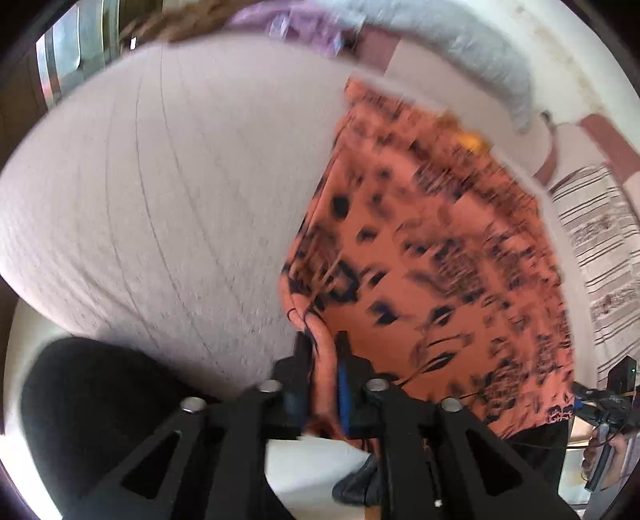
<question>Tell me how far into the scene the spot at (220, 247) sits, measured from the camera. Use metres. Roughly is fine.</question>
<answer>Around 0.15m.</answer>
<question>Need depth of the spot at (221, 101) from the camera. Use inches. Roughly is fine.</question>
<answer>Roughly 8in from the viewpoint.</answer>
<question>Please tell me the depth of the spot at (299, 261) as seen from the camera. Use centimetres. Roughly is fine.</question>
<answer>About 15cm.</answer>
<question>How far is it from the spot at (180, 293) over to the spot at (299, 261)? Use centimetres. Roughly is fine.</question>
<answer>They're about 8cm apart.</answer>
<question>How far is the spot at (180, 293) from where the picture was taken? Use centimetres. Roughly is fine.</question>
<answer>14cm, roughly.</answer>
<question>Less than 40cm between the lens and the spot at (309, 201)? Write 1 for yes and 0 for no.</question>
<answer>1</answer>
